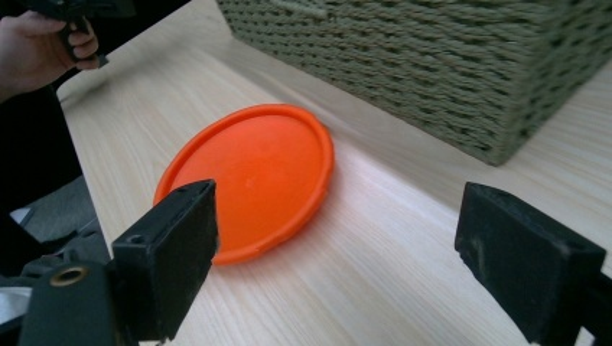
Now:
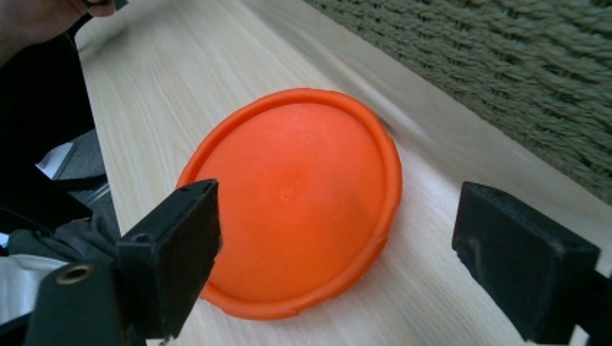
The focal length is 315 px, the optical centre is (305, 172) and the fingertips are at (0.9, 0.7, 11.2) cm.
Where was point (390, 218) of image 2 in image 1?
[326, 177]
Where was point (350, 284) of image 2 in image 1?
[299, 226]
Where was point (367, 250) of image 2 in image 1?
[311, 199]
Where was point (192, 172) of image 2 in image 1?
[169, 179]
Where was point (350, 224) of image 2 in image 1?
[299, 192]
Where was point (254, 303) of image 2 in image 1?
[226, 251]
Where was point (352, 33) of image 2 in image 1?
[298, 69]
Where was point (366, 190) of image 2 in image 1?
[309, 166]
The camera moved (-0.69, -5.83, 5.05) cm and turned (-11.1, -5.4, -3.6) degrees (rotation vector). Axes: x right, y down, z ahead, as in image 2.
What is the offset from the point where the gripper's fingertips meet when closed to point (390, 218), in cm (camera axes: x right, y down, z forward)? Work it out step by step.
In image 1: (326, 177)
Lens distortion: small
Corrected for the turn = (326, 177) rotated by (11.1, 5.4, 3.6) degrees = (358, 117)
Disparity in y = 117 - 218 = -101 px
Pixels from centre = 117 - 172 = -55 px
Depth = (focal length × move down - pixels from centre × move ahead) / disparity = (315 × (-5.83) - (-55) × 5.05) / (-101) = (-1836.45 - (-277.75)) / (-101) = -1558.7 / (-101) = 15.4 cm
Right of the camera = (x - centre x) × depth / focal length = (390 - 305) × 15.4 / 315 = 4.2 cm
Down from the camera = (y - centre y) × depth / focal length = (218 - 172) × 15.4 / 315 = 2.2 cm
Offset = (right, down, depth) - fingertips = (4.2, 2.2, 15.4) - (0.9, 0.7, 11.2) = (3.3, 1.5, 4.2) cm
Between the fingers? no
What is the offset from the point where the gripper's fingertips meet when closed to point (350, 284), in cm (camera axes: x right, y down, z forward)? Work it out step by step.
In image 1: (299, 226)
Lens distortion: small
Corrected for the turn = (299, 226) rotated by (11.1, 5.4, 3.6) degrees = (327, 165)
Disparity in y = 165 - 284 = -119 px
Pixels from centre = 165 - 172 = -7 px
Depth = (focal length × move down - pixels from centre × move ahead) / disparity = (315 × (-5.83) - (-7) × 5.05) / (-119) = (-1836.45 - (-35.35)) / (-119) = -1801.1 / (-119) = 15.1 cm
Right of the camera = (x - centre x) × depth / focal length = (350 - 305) × 15.1 / 315 = 2.2 cm
Down from the camera = (y - centre y) × depth / focal length = (284 - 172) × 15.1 / 315 = 5.4 cm
Offset = (right, down, depth) - fingertips = (2.2, 5.4, 15.1) - (0.9, 0.7, 11.2) = (1.3, 4.7, 3.9) cm
Between the fingers? no
